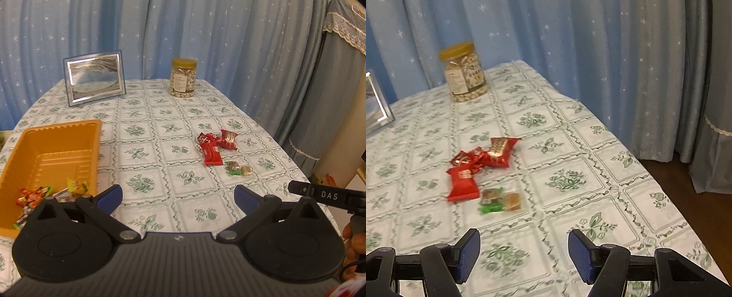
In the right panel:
**Estimate how far from the lens the red packets at (464, 182) is.**
34.2 cm

**Looking at this photo, what's the depth of pixel (393, 146)?**
49.6 cm

**What distance separates pixel (473, 30) from the camera?**
78.8 cm

**what is distance of pixel (681, 202) to the camera**
119.7 cm

**What's the range from the camera to pixel (516, 68)?**
77.0 cm

